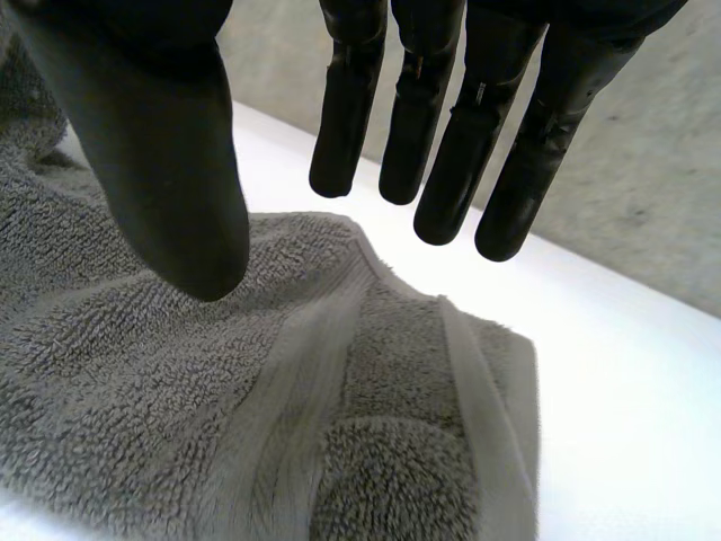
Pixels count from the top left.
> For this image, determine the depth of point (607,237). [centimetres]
56.1 cm.
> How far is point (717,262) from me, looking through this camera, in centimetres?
Point (717,262) sits about 50.7 cm away.
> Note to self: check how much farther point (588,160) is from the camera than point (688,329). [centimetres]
Point (588,160) is farther by 11.7 cm.
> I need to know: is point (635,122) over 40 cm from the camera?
Yes
